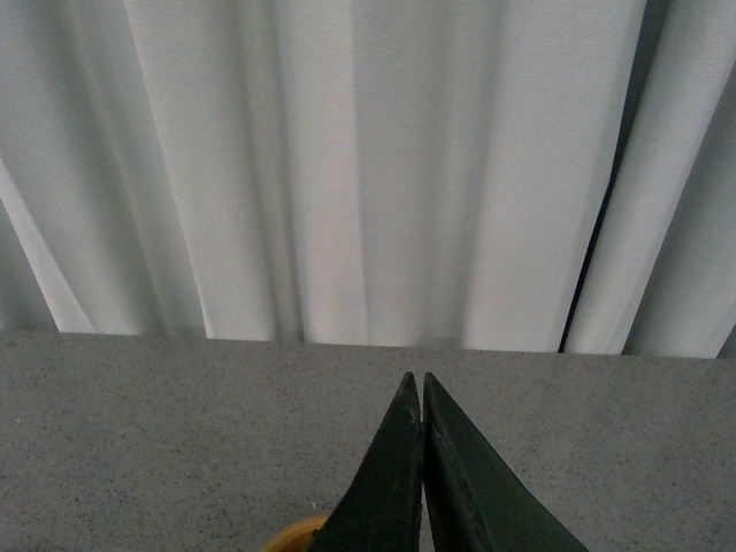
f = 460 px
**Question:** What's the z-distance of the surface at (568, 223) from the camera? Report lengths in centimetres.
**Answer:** That's 44.7 cm.

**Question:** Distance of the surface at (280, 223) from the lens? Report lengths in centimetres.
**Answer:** Close to 51.6 cm.

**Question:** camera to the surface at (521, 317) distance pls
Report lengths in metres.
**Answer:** I'd say 0.527 m.

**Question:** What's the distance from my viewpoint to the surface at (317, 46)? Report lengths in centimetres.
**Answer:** That's 36.2 cm.

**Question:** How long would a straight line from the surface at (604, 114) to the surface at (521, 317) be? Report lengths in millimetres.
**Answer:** Estimated: 234 mm.

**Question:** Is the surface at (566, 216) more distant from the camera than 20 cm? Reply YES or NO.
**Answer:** YES.

